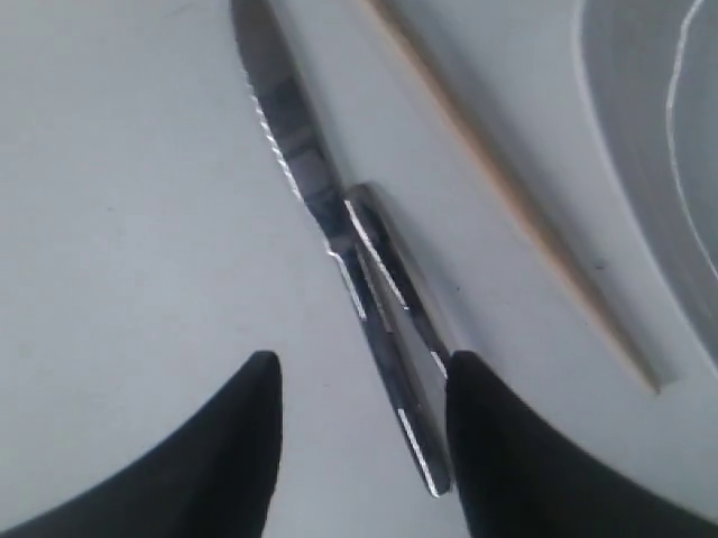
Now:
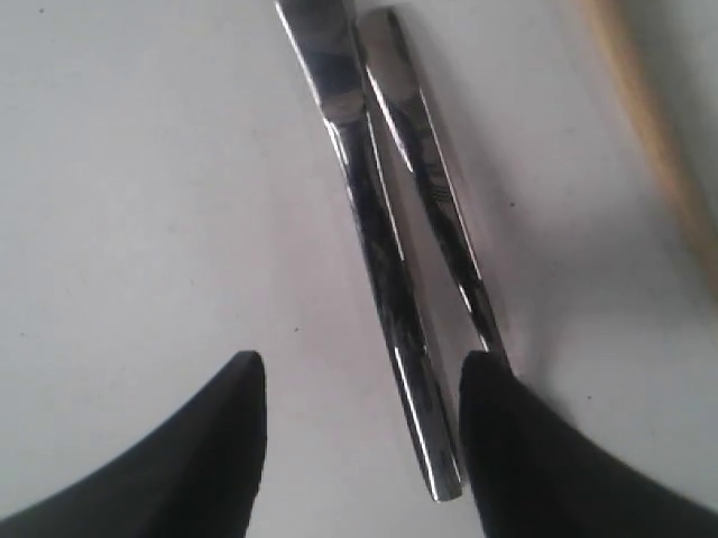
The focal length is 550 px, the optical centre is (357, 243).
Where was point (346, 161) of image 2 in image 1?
[347, 275]
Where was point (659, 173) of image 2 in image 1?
[554, 263]
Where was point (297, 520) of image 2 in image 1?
[341, 528]
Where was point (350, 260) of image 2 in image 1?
[357, 340]
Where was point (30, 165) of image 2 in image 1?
[152, 300]
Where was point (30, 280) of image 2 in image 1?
[154, 373]
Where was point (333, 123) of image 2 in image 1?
[336, 253]
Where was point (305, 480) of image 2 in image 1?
[344, 497]
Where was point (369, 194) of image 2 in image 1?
[364, 295]
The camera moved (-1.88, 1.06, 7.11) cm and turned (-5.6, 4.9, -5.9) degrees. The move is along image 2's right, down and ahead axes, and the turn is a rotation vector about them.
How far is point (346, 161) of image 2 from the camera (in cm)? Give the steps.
Same point in image 1: (347, 275)
Lens distortion: small
Without the rotation = (347, 275) rotated by (5.6, -4.9, 5.9) degrees = (299, 218)
Disparity in y = 218 − 161 = 57 px
Pixels from centre = 218 − 243 = -25 px
Depth = (focal length × move down − pixels from centre × move ahead) / disparity = (550 × 1.06 − (-25) × 7.11) / 57 = (583 − (-177.75)) / 57 = 760.75 / 57 = 13.3 cm
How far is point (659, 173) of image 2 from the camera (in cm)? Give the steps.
Same point in image 1: (554, 263)
Lens distortion: small
Without the rotation = (554, 263) rotated by (5.6, -4.9, 5.9) degrees = (502, 227)
Disparity in x = 502 − 659 = -157 px
Pixels from centre = 502 − 357 = 145 px
Depth = (focal length × move right − pixels from centre × move ahead) / disparity = (550 × (-1.88) − 145 × 7.11) / (-157) = (-1034 − 1030.95) / (-157) = -2064.95 / (-157) = 13.2 cm
